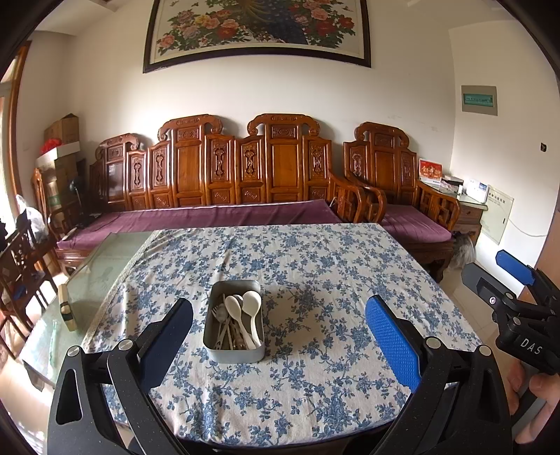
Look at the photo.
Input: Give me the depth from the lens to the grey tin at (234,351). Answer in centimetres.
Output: 35.1 centimeters
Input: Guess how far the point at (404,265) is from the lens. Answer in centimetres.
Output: 66.9 centimeters
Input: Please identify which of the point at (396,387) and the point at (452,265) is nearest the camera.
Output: the point at (396,387)
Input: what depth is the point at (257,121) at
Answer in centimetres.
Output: 135.1 centimeters
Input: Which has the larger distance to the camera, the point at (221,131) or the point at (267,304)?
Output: the point at (221,131)
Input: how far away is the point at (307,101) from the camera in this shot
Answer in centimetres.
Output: 134.4 centimeters
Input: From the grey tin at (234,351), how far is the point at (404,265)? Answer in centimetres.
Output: 62.5 centimeters
